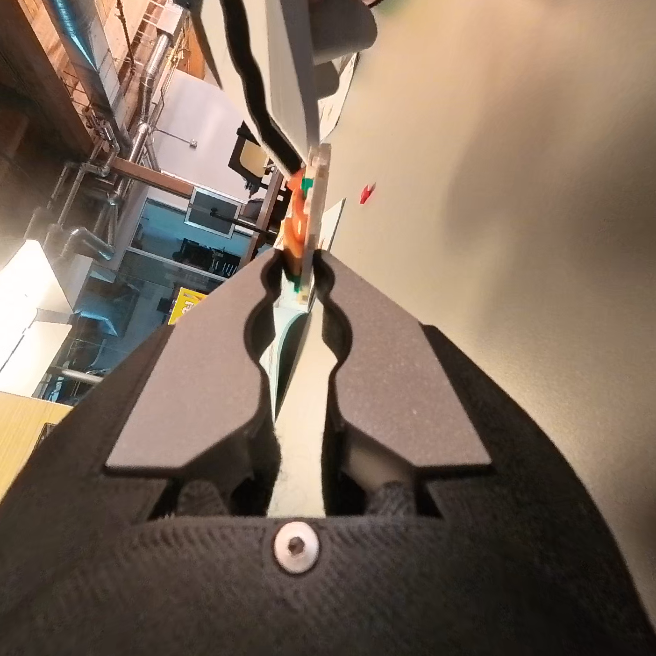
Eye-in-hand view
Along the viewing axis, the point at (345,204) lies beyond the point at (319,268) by 258 mm.
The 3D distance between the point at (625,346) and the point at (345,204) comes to 317 mm.
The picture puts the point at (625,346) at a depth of 101 mm.
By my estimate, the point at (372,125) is 372 mm from the camera.
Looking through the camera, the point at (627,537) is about 92 mm away.
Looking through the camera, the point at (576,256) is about 120 mm away.
